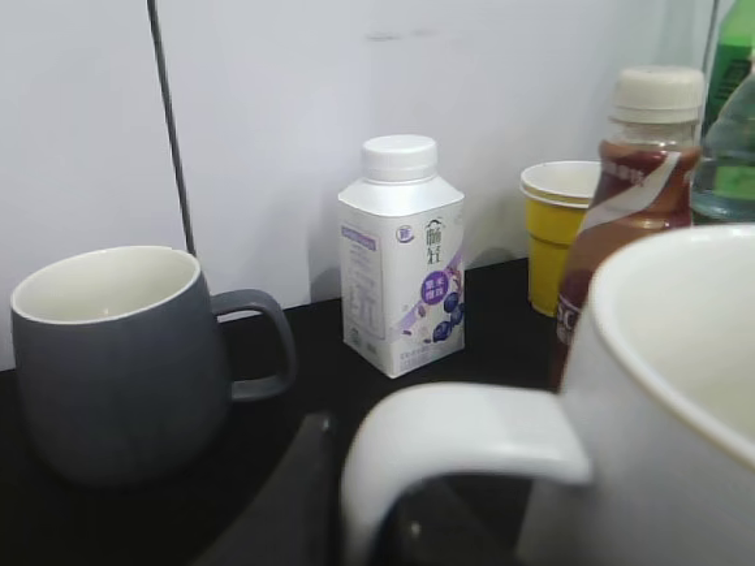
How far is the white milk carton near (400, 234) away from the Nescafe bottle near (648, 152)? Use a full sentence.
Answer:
A straight line from the white milk carton near (400, 234) to the Nescafe bottle near (648, 152) would be 0.116 m long.
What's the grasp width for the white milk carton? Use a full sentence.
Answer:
The real width of the white milk carton is roughly 0.067 m.
